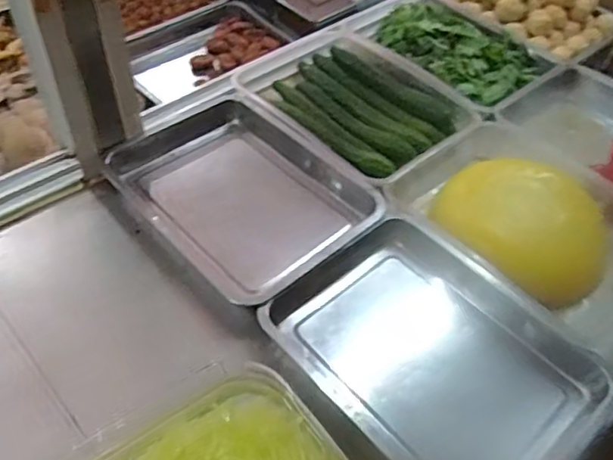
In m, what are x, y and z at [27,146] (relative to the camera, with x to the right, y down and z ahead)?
(-0.442, -0.133, 0.933)

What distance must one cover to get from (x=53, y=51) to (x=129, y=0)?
26.59 inches

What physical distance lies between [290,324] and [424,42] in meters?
0.609

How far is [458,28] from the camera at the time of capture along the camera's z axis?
1.094m

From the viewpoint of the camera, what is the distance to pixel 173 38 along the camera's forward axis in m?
1.237

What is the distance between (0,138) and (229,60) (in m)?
0.473

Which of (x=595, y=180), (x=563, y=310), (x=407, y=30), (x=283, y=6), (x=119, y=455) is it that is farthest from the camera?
(x=283, y=6)

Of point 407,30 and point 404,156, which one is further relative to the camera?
point 407,30

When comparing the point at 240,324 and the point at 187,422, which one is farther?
the point at 240,324

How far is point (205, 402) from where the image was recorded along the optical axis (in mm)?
552

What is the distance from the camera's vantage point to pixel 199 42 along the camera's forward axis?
126.3 centimetres

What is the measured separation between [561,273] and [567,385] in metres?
0.162

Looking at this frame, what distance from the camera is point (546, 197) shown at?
31.68 inches

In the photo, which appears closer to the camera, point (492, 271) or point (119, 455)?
point (119, 455)

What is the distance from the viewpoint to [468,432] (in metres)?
0.643

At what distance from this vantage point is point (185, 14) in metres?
1.258

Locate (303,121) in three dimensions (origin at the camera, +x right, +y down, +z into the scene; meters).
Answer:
(-0.005, -0.166, 0.897)

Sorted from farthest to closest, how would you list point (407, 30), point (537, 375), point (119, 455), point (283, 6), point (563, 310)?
1. point (283, 6)
2. point (407, 30)
3. point (563, 310)
4. point (537, 375)
5. point (119, 455)

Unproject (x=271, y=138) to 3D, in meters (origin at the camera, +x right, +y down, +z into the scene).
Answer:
(-0.056, -0.146, 0.941)

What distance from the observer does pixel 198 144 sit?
0.965m

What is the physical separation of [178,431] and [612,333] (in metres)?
0.542

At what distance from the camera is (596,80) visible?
107.7 cm

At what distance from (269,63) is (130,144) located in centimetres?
30.8
